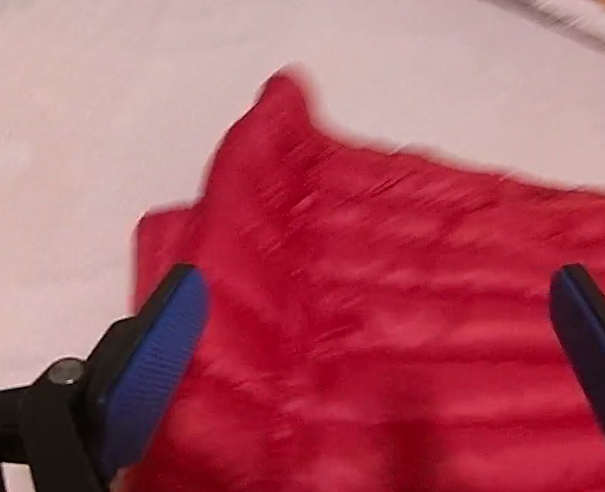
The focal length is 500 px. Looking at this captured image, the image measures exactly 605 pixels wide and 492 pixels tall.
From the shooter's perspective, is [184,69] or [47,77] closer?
[47,77]

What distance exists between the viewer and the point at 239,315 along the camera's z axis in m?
0.185

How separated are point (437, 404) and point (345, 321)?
5.1 cm

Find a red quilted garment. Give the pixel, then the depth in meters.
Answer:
(424, 338), 0.200 meters

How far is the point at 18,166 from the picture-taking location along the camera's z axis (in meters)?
0.290

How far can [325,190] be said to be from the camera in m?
0.258

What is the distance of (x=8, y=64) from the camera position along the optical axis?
33.6 cm

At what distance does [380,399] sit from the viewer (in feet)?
0.590

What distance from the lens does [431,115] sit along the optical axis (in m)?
0.448

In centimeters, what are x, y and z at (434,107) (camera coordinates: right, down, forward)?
(12.8, -13.4, 45.8)

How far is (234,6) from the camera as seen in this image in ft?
1.546

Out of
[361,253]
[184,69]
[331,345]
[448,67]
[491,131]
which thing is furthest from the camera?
[448,67]

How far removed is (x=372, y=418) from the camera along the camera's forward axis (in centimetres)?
17.4

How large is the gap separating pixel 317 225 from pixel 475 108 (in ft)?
1.052

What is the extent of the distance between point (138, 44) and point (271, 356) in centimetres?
32.5

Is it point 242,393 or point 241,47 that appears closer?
point 242,393

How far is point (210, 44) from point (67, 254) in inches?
9.75

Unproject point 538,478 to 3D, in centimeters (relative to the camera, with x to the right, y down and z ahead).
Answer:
(8.7, 9.8, 16.7)
